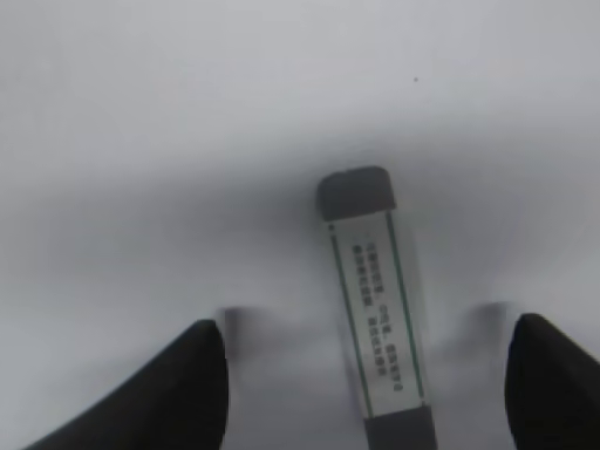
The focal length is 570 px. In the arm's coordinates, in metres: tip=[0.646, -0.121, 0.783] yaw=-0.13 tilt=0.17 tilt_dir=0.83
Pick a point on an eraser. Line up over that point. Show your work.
Eraser: pixel (377, 346)
Where the gripper would land: (372, 364)
Offset right in the picture ~ 0.001 m
Offset up in the picture ~ 0.005 m
Picture right, in the arm's axes = (cos(yaw), sin(yaw)) = (cos(-0.13), sin(-0.13)) = (0.992, -0.130)
Picture up, in the arm's axes = (-sin(yaw), cos(yaw)) = (0.130, 0.992)
Move = offset right * picture right + offset up * picture up = 0.001 * (0.992, -0.130) + 0.005 * (0.130, 0.992) = (0.002, 0.005) m
New position = tip + move = (0.646, -0.121) + (0.002, 0.005) = (0.648, -0.116) m
Distance to move = sqrt(0.002**2 + 0.005**2) = 0.005 m
Lined up already (within 0.02 m)? 0.005 < 0.02, so yes
